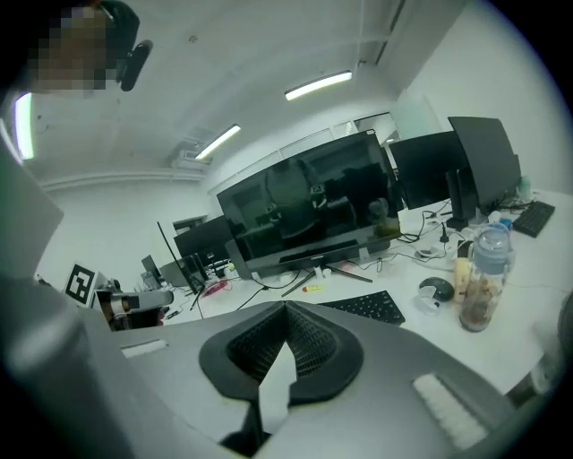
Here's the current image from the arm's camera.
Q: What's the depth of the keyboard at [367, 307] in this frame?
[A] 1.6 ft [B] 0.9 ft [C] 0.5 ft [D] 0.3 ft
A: B
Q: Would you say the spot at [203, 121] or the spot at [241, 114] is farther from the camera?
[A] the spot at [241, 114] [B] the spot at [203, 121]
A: A
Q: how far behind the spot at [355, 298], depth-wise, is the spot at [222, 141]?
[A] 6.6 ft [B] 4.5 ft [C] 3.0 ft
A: A
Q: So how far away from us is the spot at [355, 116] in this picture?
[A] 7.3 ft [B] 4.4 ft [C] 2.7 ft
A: A
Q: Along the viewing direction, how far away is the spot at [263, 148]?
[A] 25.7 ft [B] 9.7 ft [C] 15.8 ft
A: B
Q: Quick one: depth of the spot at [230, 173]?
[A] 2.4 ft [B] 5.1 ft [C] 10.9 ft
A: C
